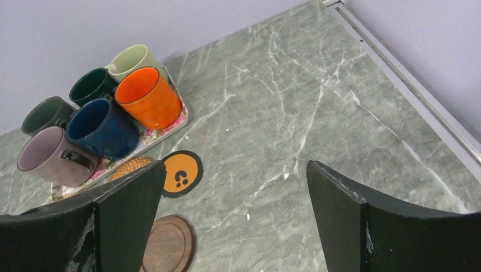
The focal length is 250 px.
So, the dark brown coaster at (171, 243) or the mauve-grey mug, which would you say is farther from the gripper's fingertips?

mauve-grey mug

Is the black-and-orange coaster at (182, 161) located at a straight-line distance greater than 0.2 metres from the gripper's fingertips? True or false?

true

